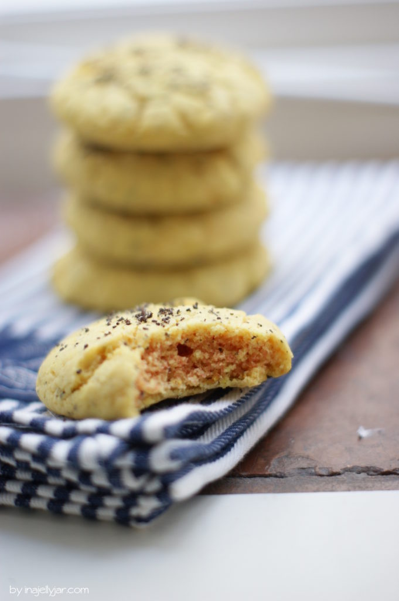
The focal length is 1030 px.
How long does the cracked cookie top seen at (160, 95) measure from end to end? 6.5 cm
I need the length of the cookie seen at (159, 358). 6.0 cm
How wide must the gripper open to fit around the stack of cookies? 6.0 cm
